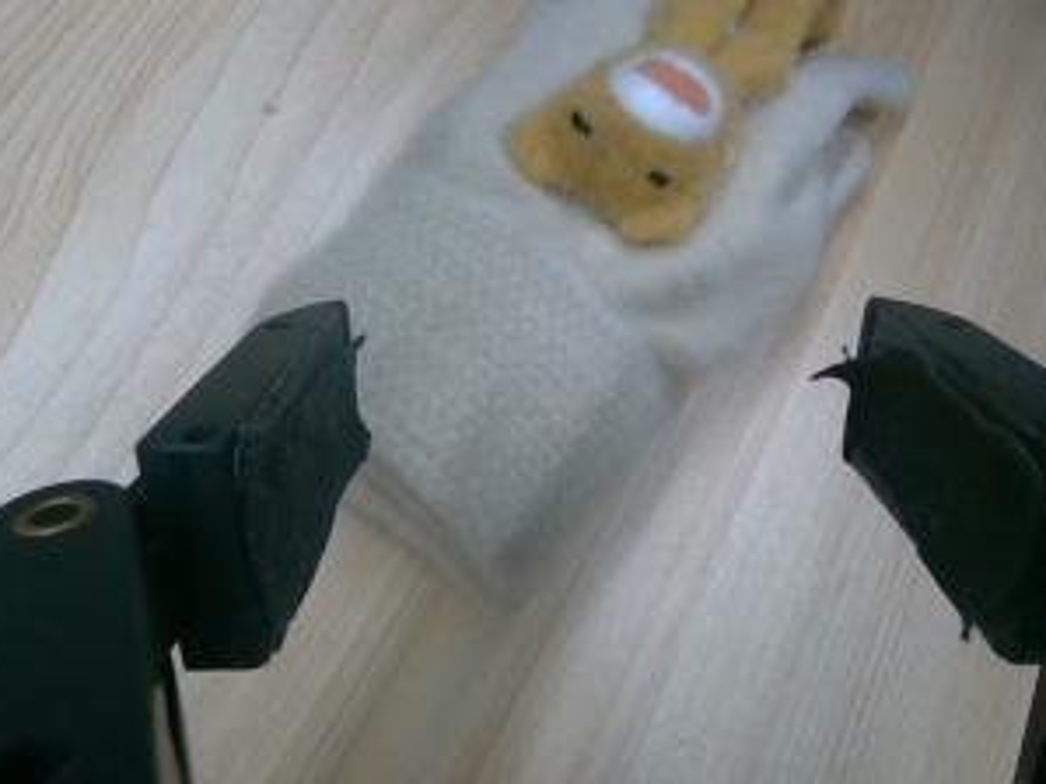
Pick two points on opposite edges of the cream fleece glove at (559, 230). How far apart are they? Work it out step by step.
Actual size ~ 8.2 cm
Edges: (432, 117), (712, 365)
Size in the image = sqrt((712 - 432)**2 + (365 - 117)**2) = 374 px
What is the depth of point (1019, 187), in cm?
23.1
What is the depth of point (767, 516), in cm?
17.9
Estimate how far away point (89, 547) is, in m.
0.065
